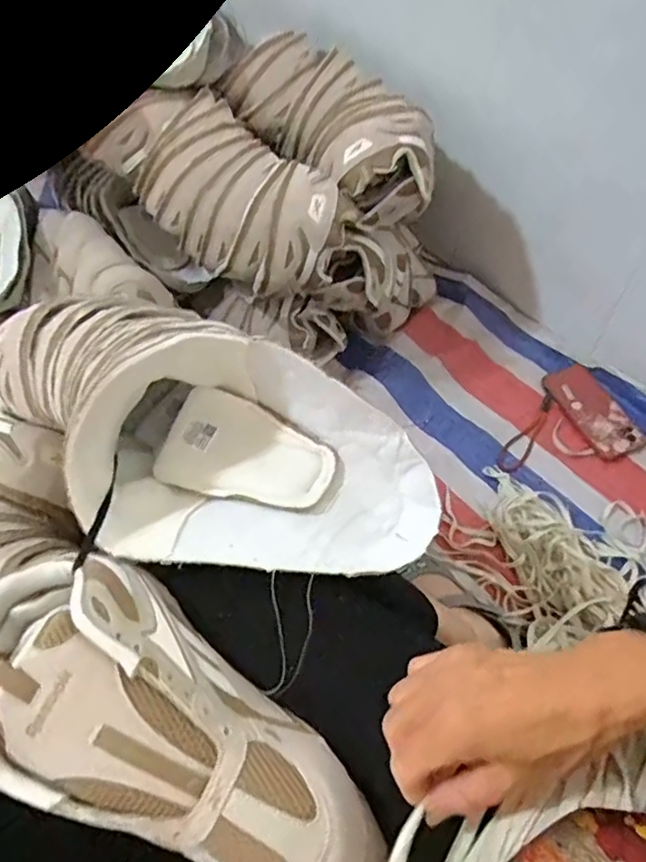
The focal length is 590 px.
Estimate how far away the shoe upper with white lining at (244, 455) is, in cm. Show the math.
Edge pixels: (63, 458), (434, 481)
Physical span ≈ 26.0 cm
Span in the image = √((434 - 63)² + (481 - 458)²) = 372 px
Depth = focal length · physical span / span in the image = 590 · 26.0 / 372 = 41.2 cm
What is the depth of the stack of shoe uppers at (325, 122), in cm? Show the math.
Edge pixels: (239, 60), (431, 197)
Physical span ≈ 32.3 cm
Span in the image = √((431 - 239)² + (197 - 60)²) = 236 px
Depth = focal length · physical span / span in the image = 590 · 32.3 / 236 = 80.8 cm
